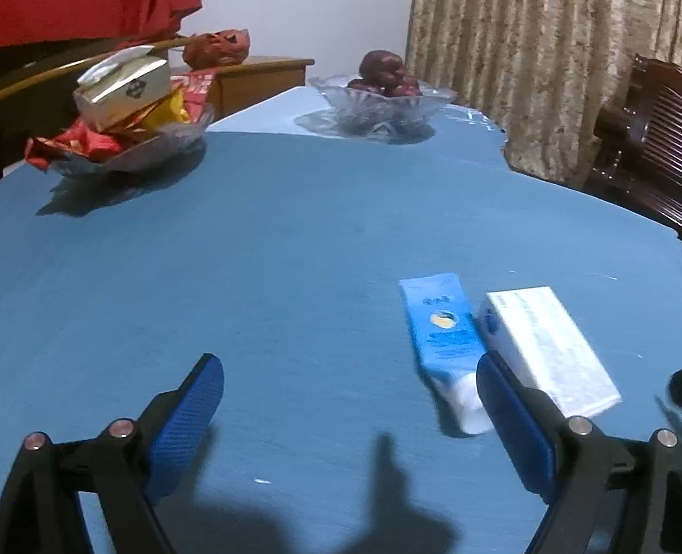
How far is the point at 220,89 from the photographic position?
1.02 meters

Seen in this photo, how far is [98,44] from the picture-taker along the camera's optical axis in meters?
0.72

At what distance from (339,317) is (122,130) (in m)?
0.36

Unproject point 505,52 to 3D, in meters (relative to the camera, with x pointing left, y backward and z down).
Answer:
(-1.015, -1.619, -1.374)

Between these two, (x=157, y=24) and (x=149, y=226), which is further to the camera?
(x=157, y=24)

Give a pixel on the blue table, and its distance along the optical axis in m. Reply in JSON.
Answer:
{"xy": [265, 242], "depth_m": 0.302}

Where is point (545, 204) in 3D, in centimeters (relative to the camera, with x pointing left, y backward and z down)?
(-26.2, -38.0, -9.1)

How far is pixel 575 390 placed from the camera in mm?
152

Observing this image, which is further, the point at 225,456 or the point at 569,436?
the point at 225,456

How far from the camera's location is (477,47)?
1.73 metres

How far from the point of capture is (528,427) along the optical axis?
0.235 ft

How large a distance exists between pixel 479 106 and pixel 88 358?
2.35 metres

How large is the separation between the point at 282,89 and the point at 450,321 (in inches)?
50.19

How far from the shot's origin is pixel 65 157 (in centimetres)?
28.5

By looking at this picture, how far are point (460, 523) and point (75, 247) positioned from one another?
0.40 metres

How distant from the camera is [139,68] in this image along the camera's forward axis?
32.1 centimetres

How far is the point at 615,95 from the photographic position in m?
1.24

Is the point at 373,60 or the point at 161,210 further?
the point at 373,60

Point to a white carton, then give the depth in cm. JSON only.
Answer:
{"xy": [548, 344], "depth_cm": 17.9}
